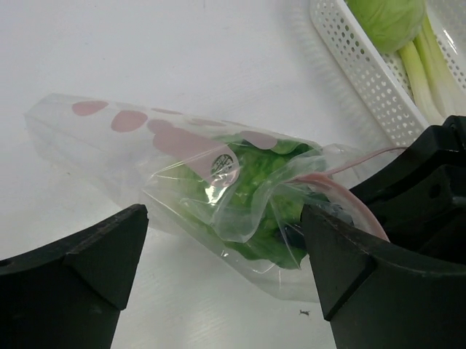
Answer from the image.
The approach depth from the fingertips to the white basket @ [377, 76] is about 226 mm.
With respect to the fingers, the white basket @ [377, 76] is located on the right.
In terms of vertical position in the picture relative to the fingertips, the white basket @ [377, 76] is further up.
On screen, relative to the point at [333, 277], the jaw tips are higher.
